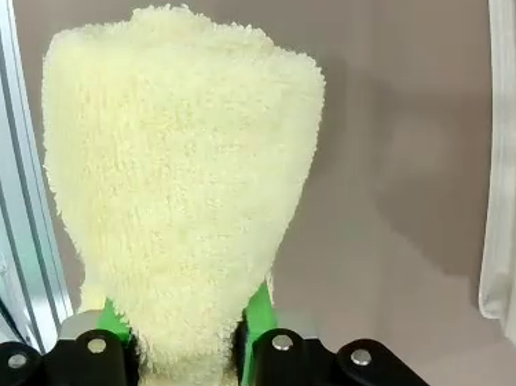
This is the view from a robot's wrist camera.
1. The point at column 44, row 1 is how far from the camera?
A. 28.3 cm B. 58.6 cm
A
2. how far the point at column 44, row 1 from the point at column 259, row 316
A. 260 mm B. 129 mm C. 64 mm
A
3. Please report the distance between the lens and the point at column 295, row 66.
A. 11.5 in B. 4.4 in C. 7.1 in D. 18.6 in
B
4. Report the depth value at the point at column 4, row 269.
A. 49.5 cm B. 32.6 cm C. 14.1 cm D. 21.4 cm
A
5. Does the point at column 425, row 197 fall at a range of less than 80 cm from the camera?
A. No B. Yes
B
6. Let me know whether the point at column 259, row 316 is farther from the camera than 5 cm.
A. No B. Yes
B
